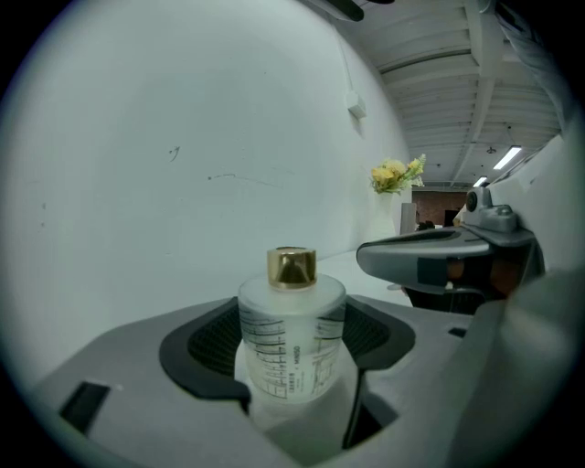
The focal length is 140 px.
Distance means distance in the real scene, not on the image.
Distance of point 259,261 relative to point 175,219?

16.0 centimetres.

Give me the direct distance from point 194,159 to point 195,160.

0.2 centimetres.

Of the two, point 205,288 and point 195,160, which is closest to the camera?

Point 195,160.

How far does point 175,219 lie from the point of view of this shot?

16.4 centimetres.

